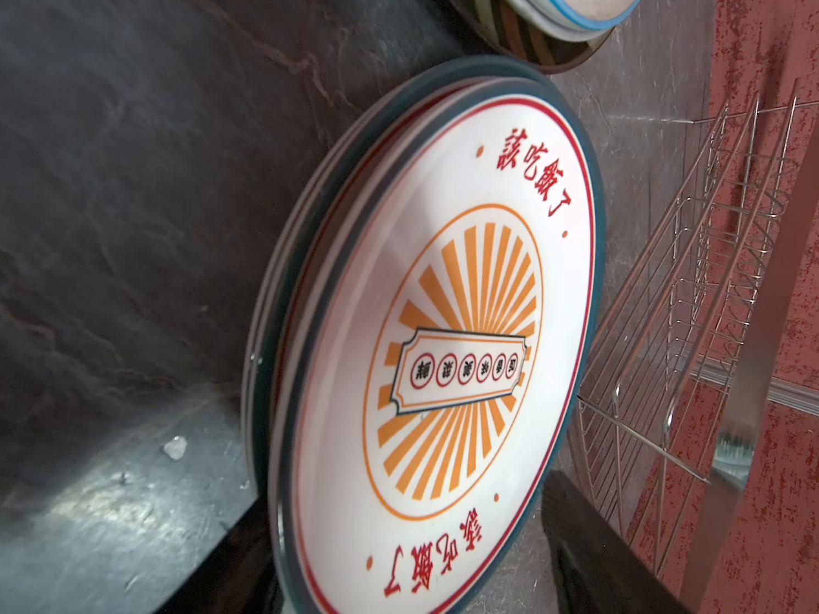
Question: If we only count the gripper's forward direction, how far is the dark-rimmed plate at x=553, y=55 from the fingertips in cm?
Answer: 11 cm

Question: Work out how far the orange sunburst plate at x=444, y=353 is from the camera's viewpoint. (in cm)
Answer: 13 cm

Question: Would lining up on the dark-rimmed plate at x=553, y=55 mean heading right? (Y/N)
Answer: Y

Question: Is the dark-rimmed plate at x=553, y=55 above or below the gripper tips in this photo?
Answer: above

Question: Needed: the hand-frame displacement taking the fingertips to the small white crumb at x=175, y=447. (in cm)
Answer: 7 cm left, 0 cm up, 1 cm forward

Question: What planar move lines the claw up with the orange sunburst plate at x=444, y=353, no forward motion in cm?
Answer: 1 cm right, 1 cm up

